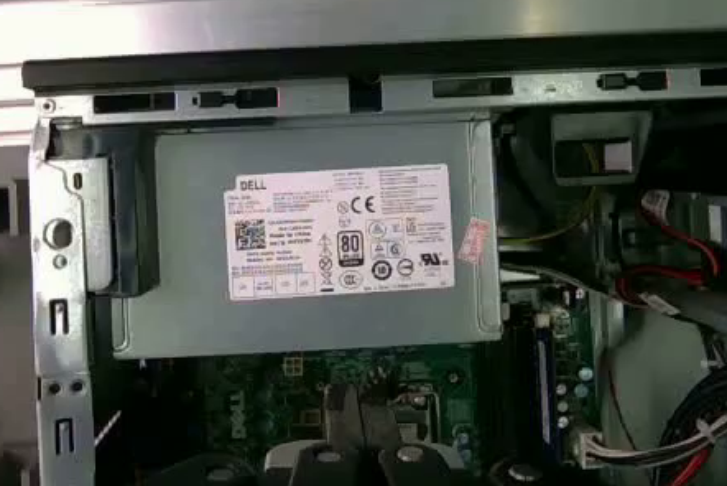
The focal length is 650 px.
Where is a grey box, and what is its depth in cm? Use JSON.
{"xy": [189, 315], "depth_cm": 22.1}
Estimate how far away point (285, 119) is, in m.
0.220
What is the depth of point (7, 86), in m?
0.377
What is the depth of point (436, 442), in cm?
35.9
